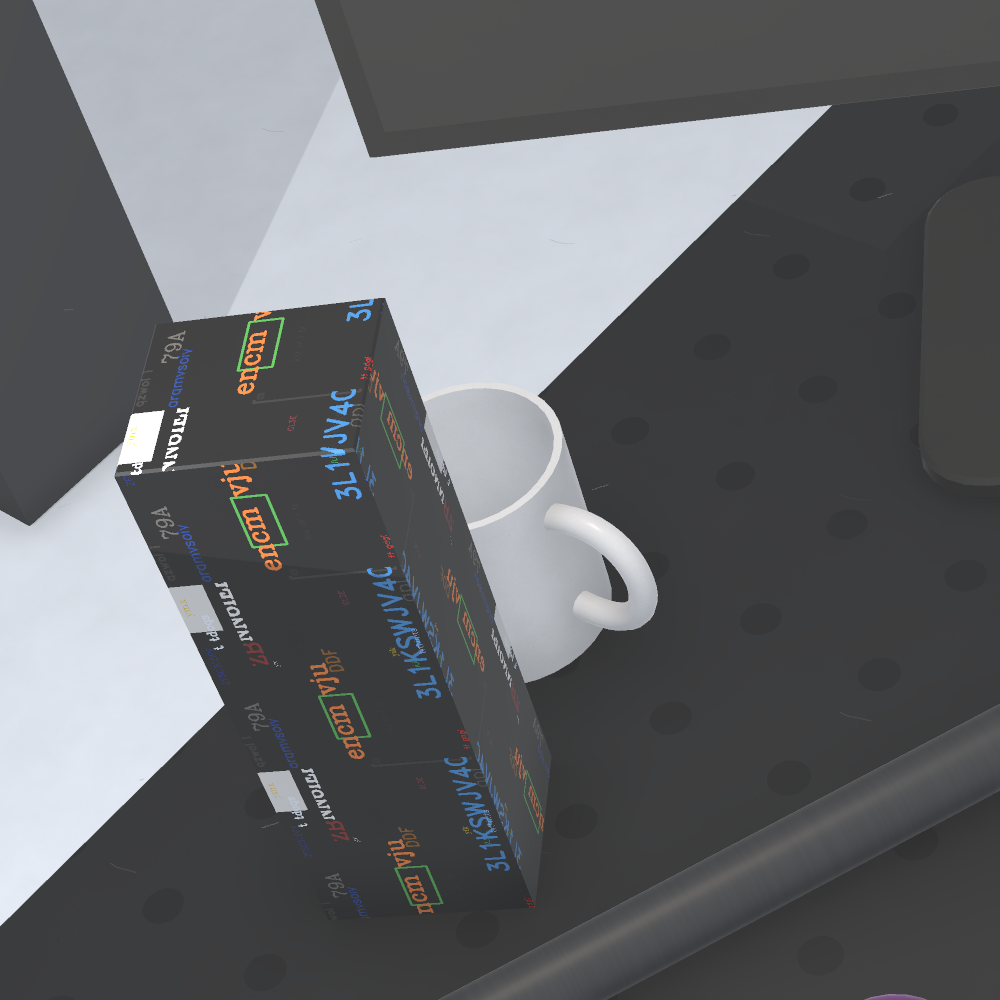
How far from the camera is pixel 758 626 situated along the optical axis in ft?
3.220

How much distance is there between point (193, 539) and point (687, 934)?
206mm

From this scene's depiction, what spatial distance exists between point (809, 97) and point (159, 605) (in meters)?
1.377

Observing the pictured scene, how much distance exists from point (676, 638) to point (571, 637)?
0.123 ft

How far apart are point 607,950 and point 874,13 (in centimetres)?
32.9

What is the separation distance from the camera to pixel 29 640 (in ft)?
7.501

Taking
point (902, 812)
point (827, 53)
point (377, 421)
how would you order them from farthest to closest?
point (827, 53)
point (902, 812)
point (377, 421)

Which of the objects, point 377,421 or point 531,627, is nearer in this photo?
point 377,421

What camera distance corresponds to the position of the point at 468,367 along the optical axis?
2.390 metres

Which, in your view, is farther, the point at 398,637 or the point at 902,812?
the point at 902,812

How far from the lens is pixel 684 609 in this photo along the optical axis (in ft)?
3.266

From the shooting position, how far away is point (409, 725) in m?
0.855

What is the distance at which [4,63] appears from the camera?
2.185 metres

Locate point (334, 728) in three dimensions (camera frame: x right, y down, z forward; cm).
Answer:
(-5.1, 7.1, 86.0)

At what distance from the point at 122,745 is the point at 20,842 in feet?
0.362

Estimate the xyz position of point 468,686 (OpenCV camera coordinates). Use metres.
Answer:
(-0.010, 0.058, 0.863)

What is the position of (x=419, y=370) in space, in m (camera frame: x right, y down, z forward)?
(-0.069, -0.112, 2.403)

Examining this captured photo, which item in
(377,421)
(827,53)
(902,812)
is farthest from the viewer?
(827,53)

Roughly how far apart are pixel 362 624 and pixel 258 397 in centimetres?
7.7

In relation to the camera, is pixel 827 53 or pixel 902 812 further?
pixel 827 53

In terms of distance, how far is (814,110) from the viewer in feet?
8.268

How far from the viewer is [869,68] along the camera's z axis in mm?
964

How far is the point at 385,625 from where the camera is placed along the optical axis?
0.822 metres
